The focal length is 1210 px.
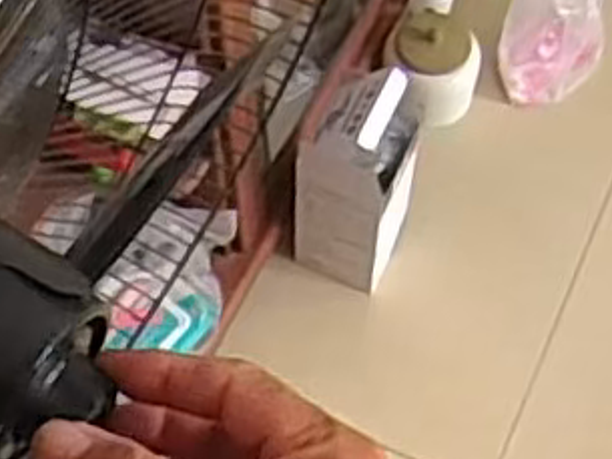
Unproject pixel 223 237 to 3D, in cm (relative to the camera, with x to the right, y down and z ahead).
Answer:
(-9.4, 0.9, 139.1)

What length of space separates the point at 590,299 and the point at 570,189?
155 millimetres

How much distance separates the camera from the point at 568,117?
1.672 m

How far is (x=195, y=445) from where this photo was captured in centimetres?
40.0

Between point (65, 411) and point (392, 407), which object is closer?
point (65, 411)

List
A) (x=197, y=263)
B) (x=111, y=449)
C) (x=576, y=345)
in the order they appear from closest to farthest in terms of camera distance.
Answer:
(x=111, y=449), (x=197, y=263), (x=576, y=345)

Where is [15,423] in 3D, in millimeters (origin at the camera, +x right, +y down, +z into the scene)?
(-86, 58, 362)

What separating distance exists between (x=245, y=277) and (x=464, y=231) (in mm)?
336

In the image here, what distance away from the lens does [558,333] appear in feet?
5.070

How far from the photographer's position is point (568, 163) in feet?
5.390

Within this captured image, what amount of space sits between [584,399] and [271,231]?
0.444 m

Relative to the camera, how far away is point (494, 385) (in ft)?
5.014

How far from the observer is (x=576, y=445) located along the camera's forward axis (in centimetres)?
148.7

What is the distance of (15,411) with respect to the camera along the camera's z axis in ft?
1.181

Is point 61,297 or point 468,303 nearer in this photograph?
point 61,297

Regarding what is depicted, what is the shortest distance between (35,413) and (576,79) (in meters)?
1.440

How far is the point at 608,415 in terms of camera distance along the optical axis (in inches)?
59.75

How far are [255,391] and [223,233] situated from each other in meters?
1.025

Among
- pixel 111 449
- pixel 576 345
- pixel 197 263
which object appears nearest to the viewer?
pixel 111 449

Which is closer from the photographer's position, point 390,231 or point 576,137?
point 390,231

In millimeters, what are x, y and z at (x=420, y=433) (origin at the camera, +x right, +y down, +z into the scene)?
(143, 255, 1519)

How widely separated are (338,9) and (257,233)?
359mm

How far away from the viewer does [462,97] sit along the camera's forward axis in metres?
1.609
